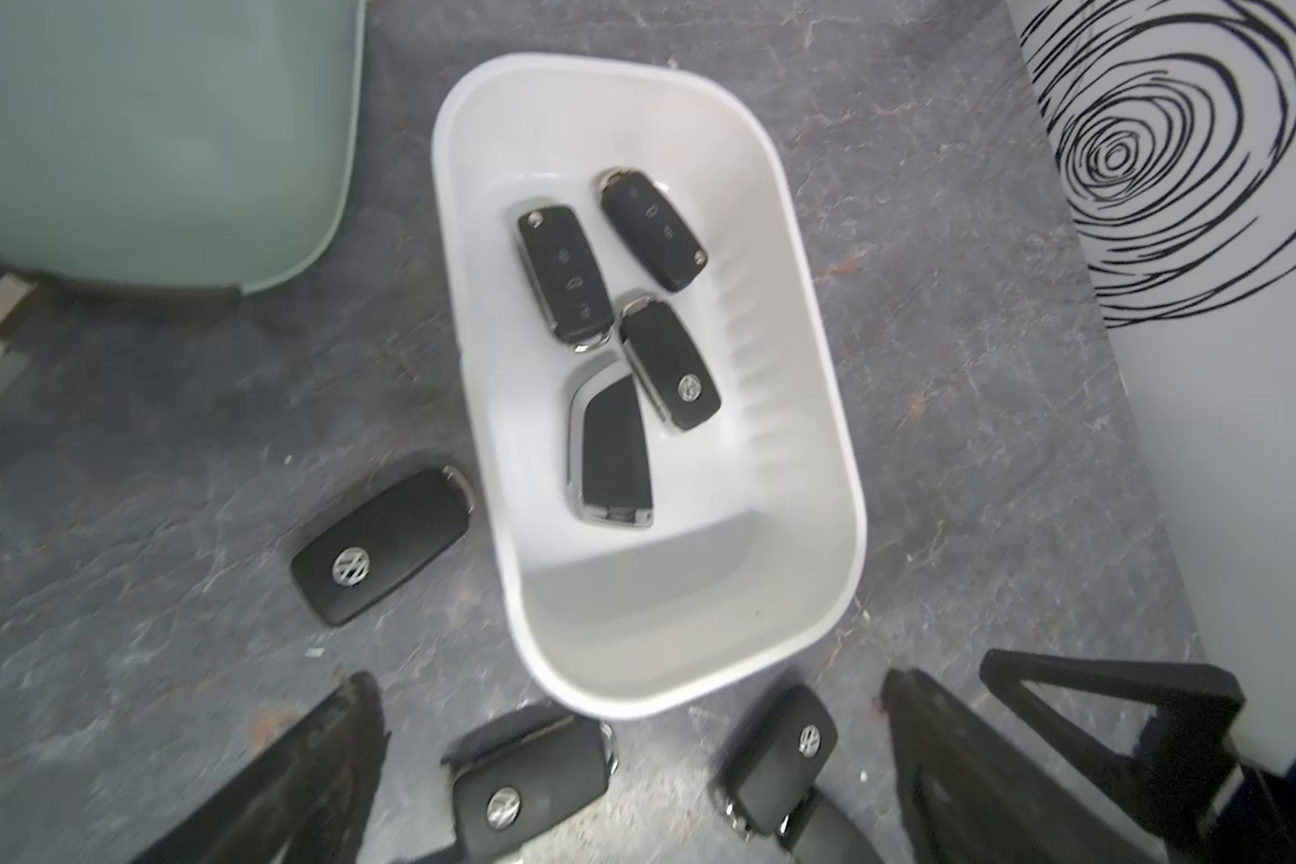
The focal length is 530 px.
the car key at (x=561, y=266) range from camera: 26 centimeters
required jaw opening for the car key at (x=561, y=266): 3 centimeters
